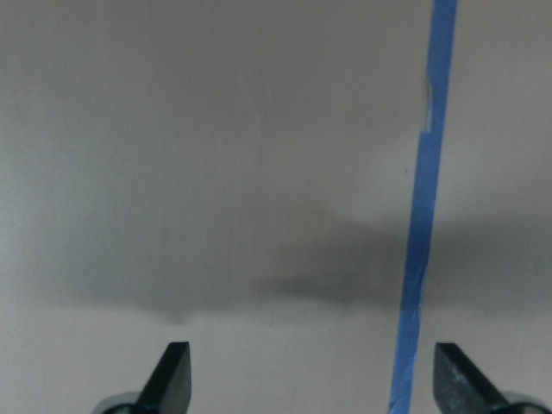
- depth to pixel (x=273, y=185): 17.2 cm
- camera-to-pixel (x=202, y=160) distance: 16.9 cm
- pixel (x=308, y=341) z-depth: 18.9 cm
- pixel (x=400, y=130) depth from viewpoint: 16.9 cm
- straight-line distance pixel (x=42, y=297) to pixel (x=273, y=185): 11.5 cm
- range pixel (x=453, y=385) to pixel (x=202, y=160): 12.2 cm
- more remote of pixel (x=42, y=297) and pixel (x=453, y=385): Pixel (x=42, y=297)
